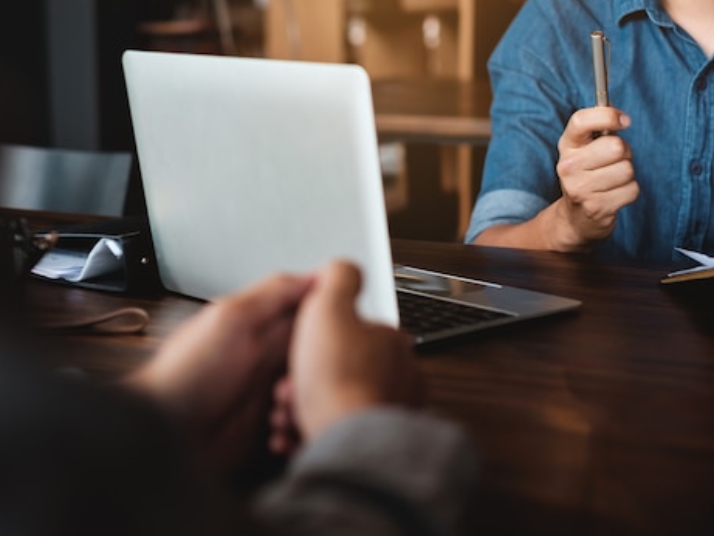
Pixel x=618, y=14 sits 2.62 metres from the camera.
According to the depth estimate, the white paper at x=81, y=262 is 2.01 metres from the camera.
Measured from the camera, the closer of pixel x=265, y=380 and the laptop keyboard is pixel x=265, y=380.
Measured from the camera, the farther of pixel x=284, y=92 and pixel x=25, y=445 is pixel x=284, y=92.
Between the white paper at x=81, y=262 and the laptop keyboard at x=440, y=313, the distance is 0.42 metres.
